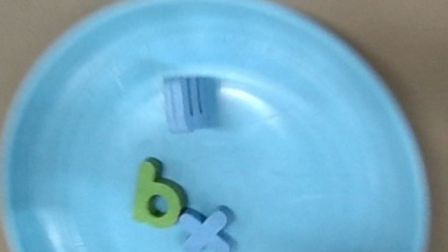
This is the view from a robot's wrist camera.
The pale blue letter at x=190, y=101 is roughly 0.022 meters across.
